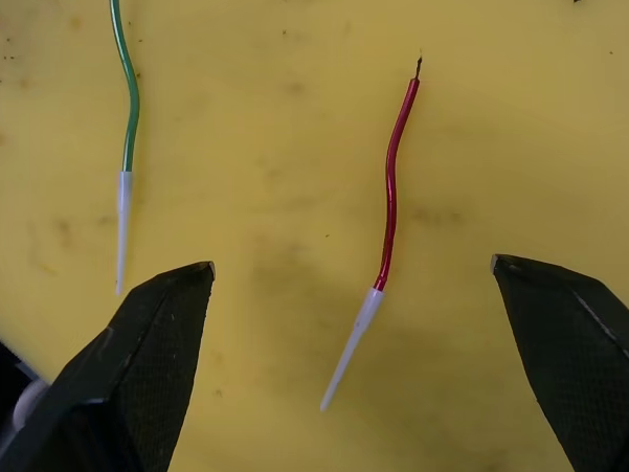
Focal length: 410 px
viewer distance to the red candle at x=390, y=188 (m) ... 0.128
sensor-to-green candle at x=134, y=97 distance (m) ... 0.143
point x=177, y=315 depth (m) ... 0.080
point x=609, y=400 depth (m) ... 0.064
